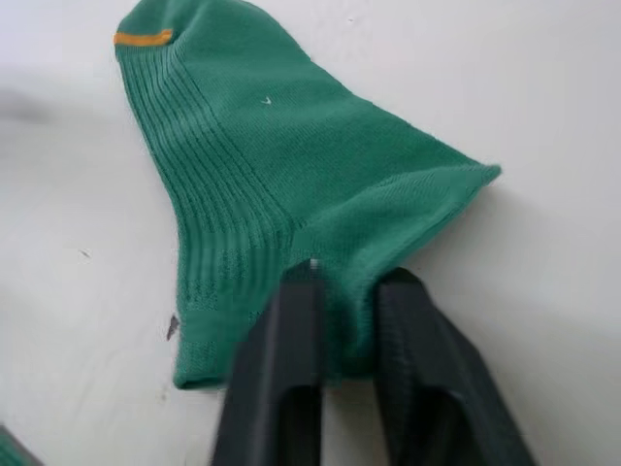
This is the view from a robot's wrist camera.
In terms of distance to the camera, between the spot at (239, 87) and the spot at (94, 300) the larger belongs to the spot at (239, 87).
The spot at (392, 211) is at a depth of 10 cm.
Between the spot at (258, 328) and the spot at (211, 399), the one that lies farther from the camera is the spot at (211, 399).
Measured in 3D, the distance from the spot at (399, 307) to the spot at (94, 300) is 11 cm.
